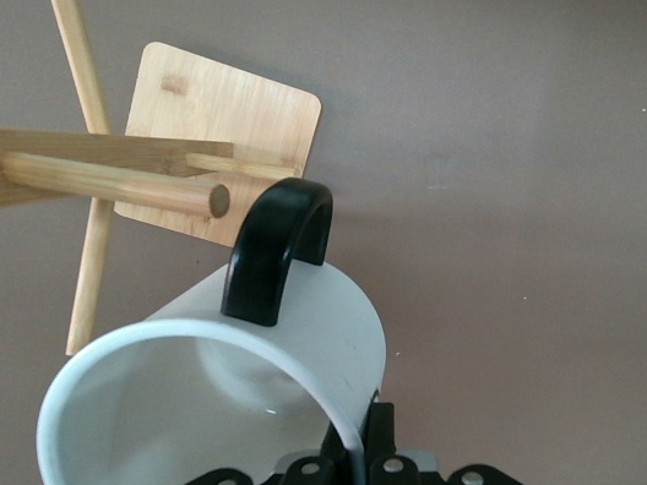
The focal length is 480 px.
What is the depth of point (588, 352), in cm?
52.2
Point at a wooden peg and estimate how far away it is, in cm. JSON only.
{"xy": [115, 183], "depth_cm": 13.8}
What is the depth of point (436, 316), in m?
0.496
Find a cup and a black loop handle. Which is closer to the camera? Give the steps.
Cup: at (219, 404), depth ≈ 19.7 cm
Black loop handle: at (279, 251), depth ≈ 12.3 cm
Comparison: 12.3 < 19.7
Closer to the camera: black loop handle
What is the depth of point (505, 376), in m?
0.518
